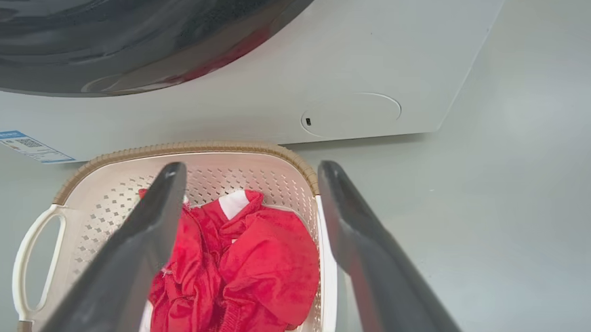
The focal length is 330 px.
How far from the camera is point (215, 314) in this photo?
329 millimetres

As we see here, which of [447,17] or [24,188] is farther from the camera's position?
[24,188]

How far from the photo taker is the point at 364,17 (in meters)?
0.267

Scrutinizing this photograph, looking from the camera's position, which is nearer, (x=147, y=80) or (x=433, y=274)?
(x=147, y=80)

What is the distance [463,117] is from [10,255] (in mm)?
746

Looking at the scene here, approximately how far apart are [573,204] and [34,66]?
22.37 inches

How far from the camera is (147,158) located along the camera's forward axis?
1.179 feet

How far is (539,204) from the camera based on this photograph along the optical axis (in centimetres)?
40.5

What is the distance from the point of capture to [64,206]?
34.0 centimetres

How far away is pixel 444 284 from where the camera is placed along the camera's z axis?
0.388 metres

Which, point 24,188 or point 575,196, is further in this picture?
point 24,188

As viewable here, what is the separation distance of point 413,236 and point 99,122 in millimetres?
413

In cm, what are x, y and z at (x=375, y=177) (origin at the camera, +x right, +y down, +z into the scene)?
(10.5, 1.5, 45.6)

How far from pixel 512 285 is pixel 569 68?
12.08 inches

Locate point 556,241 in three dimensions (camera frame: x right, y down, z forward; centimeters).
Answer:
(28.5, 8.3, 38.6)

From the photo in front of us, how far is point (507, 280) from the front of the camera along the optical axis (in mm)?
378

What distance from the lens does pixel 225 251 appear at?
1.134ft

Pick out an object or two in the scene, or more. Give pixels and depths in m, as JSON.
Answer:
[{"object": "basket", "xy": [101, 178], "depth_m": 0.364}]
